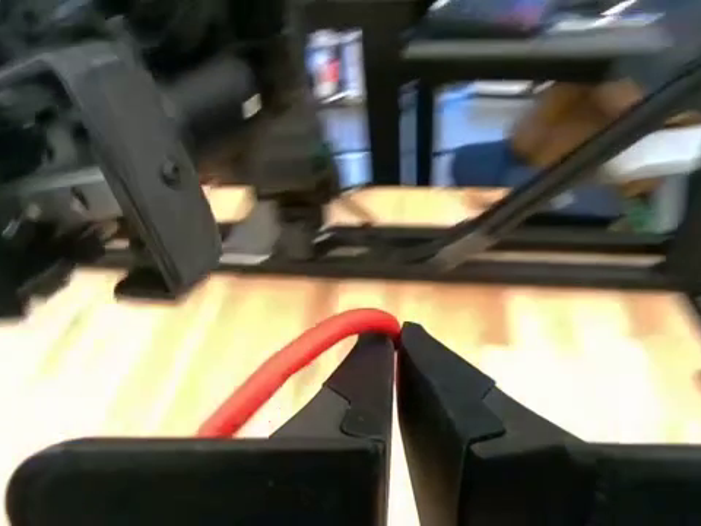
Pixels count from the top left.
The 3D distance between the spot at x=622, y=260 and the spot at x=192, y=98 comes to 433 mm.
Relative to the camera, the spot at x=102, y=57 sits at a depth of 87 mm.
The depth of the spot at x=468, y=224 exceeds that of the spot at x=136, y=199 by 340 mm.
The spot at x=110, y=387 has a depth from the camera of 390 mm.
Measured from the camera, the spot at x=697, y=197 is 390 mm away.
